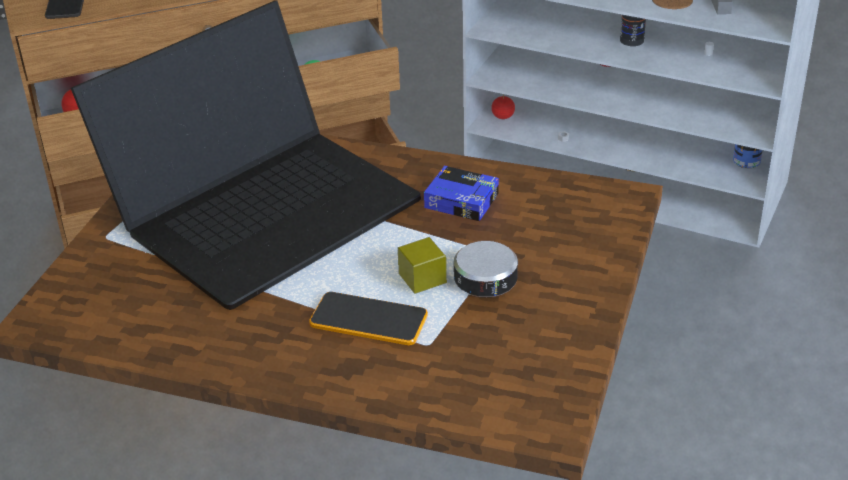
Please determine whether the spot at (72, 130) is closer to the camera than the cube @ (422, 265).
1: No
2: Yes
1
What depth would a depth sensor at the camera report for the laptop @ (230, 160)?
1: 22.9 feet
2: 11.9 feet
3: 6.2 feet
3
distance from the laptop @ (230, 160) to the can @ (485, 269)?
1: 1.5 feet
2: 0.6 feet
3: 0.9 feet
1
Do you think the spot at (637, 384) or the box @ (461, 193) is closer to the camera?
1: the box @ (461, 193)
2: the spot at (637, 384)
1
Report the depth value at the can @ (485, 269).
1: 5.5 feet
2: 9.5 feet
1
Where along the depth axis is the spot at (154, 126), counting from the camera?
1: 22.0 feet
2: 5.9 feet
3: 11.4 feet
4: 42.5 feet
2
Depth to the spot at (327, 121), please.
1: 10.0 feet
2: 17.5 feet
1
How far does the spot at (840, 137) lie from the point of view of this shot?
1: 11.2 feet
2: 6.9 feet
3: 4.3 feet
1
